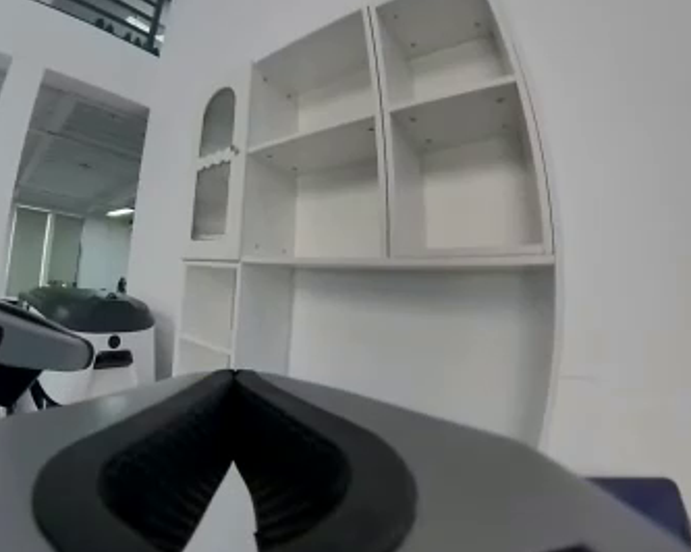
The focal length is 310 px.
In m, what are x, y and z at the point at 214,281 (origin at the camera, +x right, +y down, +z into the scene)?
(-0.463, 0.028, 1.066)

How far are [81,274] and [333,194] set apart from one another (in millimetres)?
6680

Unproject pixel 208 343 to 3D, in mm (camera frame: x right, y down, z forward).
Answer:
(-395, 214, 878)

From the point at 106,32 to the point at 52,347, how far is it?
2439 millimetres

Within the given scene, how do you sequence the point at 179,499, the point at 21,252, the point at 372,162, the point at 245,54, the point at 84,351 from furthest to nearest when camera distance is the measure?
the point at 21,252
the point at 245,54
the point at 372,162
the point at 84,351
the point at 179,499

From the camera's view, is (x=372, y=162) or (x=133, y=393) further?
(x=372, y=162)

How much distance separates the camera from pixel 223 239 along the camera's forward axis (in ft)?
2.764

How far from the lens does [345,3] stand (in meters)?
0.935

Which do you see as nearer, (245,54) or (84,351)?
(84,351)

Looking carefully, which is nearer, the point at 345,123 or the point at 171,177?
the point at 345,123

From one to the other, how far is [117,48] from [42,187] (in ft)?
14.235

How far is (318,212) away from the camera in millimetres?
991

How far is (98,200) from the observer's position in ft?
14.228

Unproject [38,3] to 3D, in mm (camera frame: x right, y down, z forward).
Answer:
(-1722, -1642, 822)

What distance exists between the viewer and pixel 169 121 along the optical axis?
4.930 feet

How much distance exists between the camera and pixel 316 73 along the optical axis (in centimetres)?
91.6

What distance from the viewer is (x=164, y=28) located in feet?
5.858

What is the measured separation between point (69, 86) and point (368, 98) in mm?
1929

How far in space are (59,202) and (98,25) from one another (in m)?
4.748

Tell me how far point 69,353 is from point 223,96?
0.991 m

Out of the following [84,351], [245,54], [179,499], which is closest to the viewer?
[179,499]

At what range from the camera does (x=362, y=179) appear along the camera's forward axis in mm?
924

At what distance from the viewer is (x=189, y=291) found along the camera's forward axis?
96.9cm
